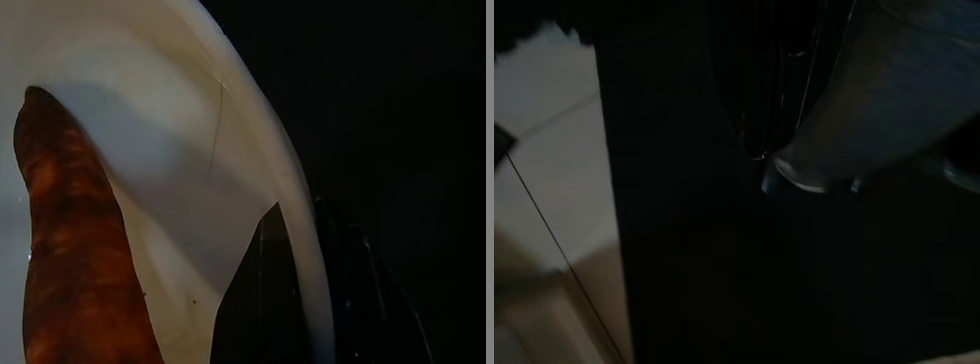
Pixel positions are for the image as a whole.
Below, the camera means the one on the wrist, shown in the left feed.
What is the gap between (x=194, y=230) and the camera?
12.7 cm

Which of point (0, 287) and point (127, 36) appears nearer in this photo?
point (127, 36)

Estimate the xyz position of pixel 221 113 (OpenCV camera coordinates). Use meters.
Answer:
(-0.005, -0.017, 0.111)

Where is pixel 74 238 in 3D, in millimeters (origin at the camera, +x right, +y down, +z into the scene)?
(-42, 14, 120)

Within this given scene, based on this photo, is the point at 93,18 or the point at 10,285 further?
the point at 10,285

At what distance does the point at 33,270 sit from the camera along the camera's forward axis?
0.373 feet

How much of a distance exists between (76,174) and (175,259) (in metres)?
0.038

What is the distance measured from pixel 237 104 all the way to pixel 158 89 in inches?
2.18

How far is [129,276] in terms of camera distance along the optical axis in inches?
4.84

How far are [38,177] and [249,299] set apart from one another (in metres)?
0.093

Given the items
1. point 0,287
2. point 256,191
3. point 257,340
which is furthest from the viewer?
point 0,287

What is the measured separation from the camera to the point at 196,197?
12.3cm

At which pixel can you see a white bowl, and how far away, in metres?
(137, 93), 0.125 metres

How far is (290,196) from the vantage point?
74 millimetres

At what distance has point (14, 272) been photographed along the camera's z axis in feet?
0.562

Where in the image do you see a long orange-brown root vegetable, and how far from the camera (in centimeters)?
(79, 273), 11.3 centimeters

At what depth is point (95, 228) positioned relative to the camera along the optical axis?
0.417 feet

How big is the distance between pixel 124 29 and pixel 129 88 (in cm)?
1.6

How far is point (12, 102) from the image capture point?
0.482ft
